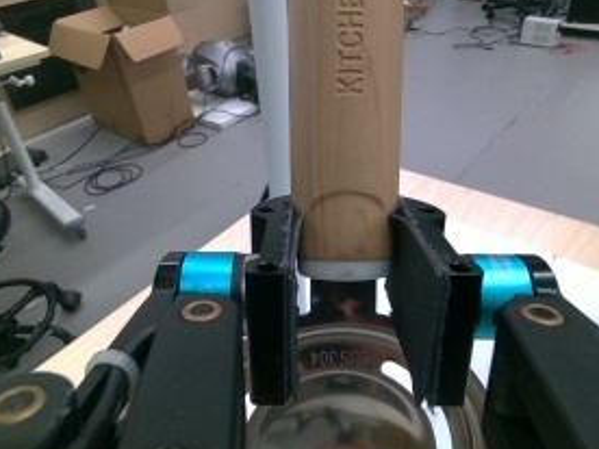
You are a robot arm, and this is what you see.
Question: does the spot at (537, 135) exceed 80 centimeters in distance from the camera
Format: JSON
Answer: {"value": true}

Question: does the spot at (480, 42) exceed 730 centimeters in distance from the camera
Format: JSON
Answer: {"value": false}

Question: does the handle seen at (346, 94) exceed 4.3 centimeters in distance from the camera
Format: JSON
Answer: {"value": true}

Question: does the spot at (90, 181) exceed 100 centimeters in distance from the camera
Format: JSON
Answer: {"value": true}

